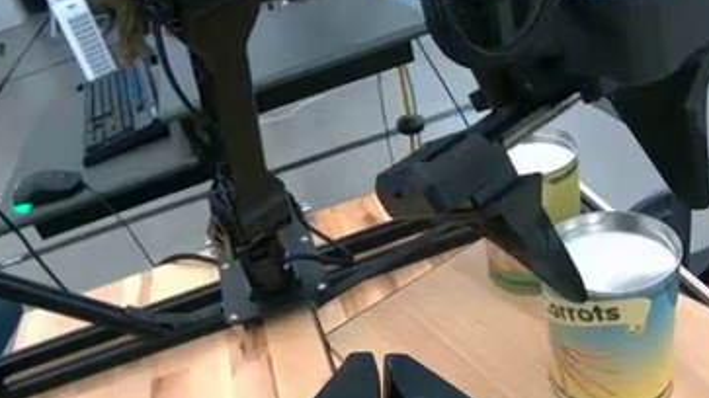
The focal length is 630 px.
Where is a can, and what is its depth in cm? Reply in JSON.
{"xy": [610, 332], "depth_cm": 31.9}
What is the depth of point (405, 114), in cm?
140.6
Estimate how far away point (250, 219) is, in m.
0.659
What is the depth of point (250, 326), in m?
0.741
